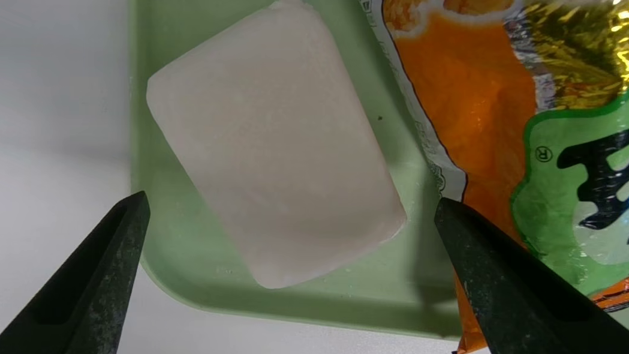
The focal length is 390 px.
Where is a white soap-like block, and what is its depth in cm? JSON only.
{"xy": [273, 144], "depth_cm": 12.1}
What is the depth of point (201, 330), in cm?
19.0
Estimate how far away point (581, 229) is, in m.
0.097
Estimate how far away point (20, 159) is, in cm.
15.9
